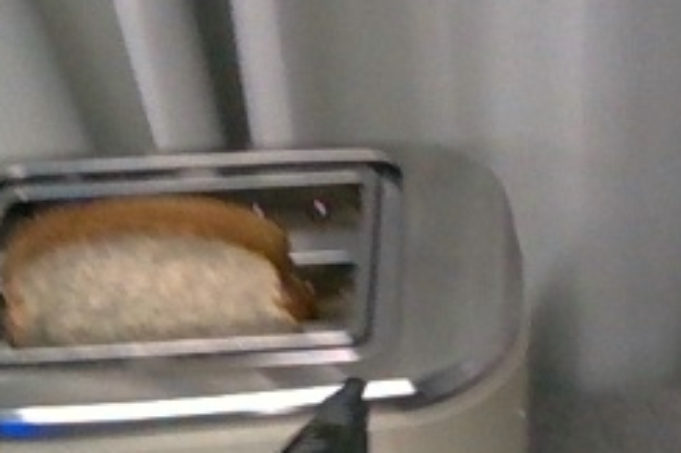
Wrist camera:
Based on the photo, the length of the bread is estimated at nine centimetres.
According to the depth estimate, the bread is thirty-five centimetres from the camera.
